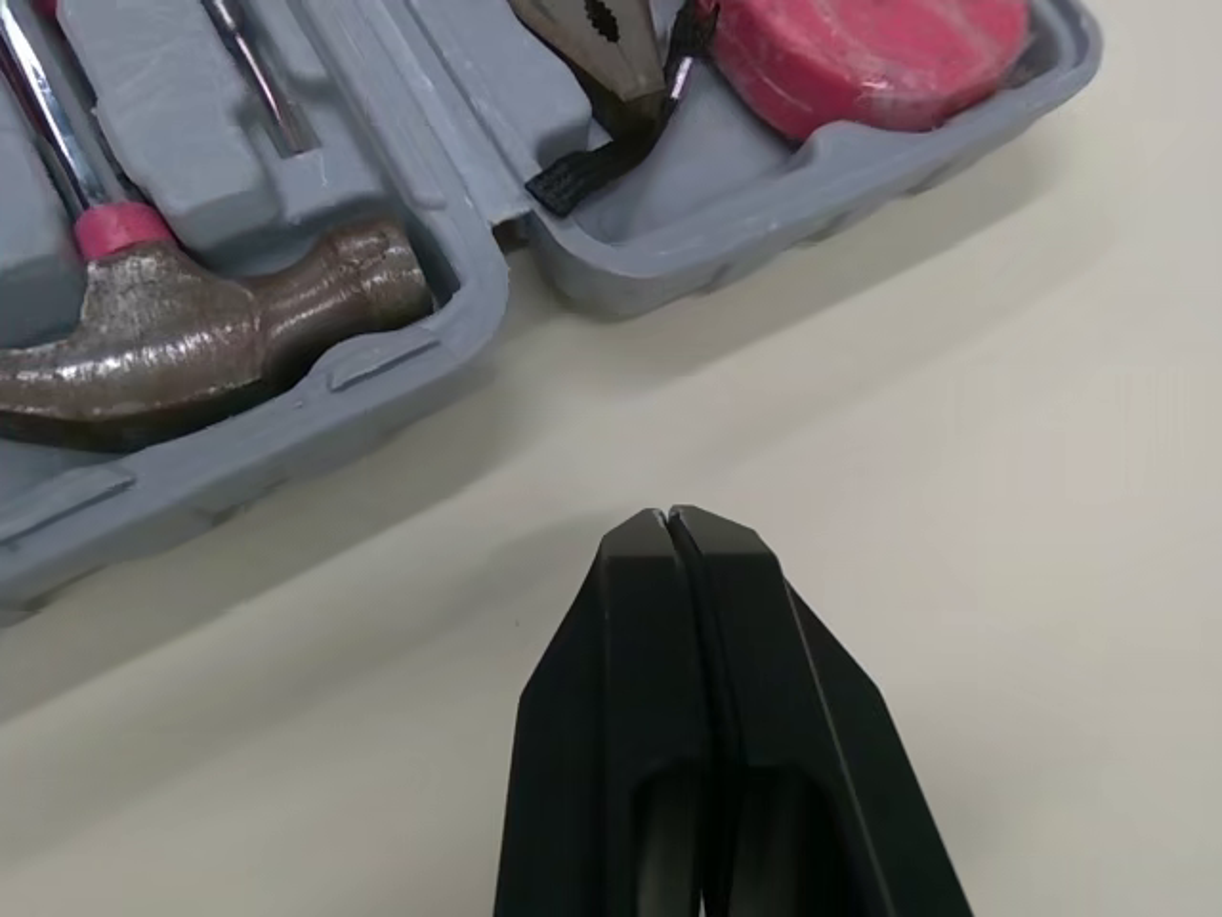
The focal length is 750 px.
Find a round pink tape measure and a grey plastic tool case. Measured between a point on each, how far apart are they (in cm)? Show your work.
Round pink tape measure: pixel (898, 65), depth ≈ 12.6 cm
Grey plastic tool case: pixel (434, 104), depth ≈ 11.4 cm
Offset across the image ≈ 7.7 cm
Depth offset = 12.6 - 11.4 = 1.2 cm
Straight-line distance = √(offset across the image² + depth offset²) = √(7.7² + 1.2²) = 7.8 cm
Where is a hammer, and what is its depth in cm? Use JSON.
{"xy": [176, 348], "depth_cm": 9.8}
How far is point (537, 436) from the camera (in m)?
0.124
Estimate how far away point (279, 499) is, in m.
0.114
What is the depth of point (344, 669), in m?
0.109
